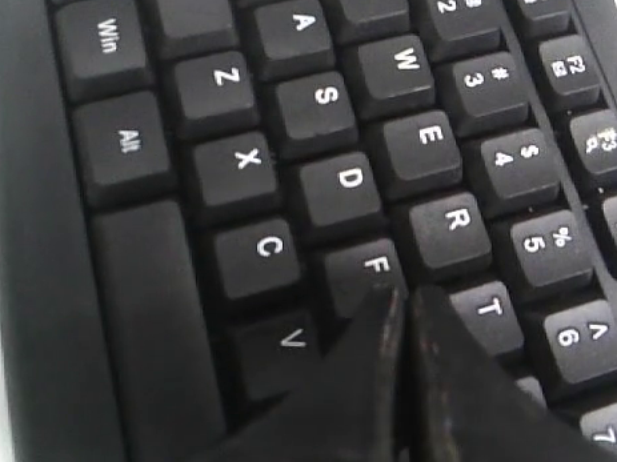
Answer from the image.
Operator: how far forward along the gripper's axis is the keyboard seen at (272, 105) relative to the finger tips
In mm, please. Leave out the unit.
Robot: 33
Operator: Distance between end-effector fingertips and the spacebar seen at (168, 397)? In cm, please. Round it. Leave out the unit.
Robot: 4
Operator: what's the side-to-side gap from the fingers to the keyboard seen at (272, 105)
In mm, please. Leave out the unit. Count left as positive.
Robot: 27
